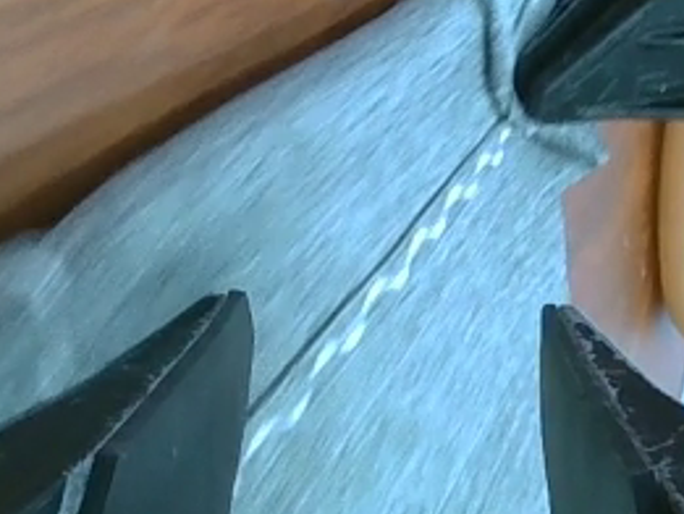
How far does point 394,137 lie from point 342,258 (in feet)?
0.10

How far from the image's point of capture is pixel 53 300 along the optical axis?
4.91 inches

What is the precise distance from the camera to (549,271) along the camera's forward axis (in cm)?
32.3

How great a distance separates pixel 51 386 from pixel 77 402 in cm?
2.2

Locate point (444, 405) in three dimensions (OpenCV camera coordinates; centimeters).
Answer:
(2.6, 3.6, 25.4)

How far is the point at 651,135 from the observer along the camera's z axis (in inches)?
21.92

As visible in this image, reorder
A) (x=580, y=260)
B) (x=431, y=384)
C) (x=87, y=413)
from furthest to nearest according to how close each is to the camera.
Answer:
(x=580, y=260), (x=431, y=384), (x=87, y=413)

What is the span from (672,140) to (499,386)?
0.35 meters

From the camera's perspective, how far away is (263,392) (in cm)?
17.1

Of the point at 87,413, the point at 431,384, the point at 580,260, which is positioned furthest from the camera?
the point at 580,260

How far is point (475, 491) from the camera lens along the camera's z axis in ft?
0.88

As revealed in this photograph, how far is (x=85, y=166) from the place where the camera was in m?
0.14

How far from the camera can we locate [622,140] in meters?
0.48

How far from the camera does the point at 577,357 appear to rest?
0.12 meters

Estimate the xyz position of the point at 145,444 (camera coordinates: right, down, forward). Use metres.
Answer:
(-0.018, 0.017, 0.099)

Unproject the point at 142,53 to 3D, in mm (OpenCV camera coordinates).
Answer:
(-29, -30, 149)

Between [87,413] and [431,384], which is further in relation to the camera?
[431,384]

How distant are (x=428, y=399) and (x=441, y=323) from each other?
0.02 meters

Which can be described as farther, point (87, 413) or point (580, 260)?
point (580, 260)

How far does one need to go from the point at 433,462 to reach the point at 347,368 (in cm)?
5.8

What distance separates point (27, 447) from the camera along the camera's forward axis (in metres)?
0.10
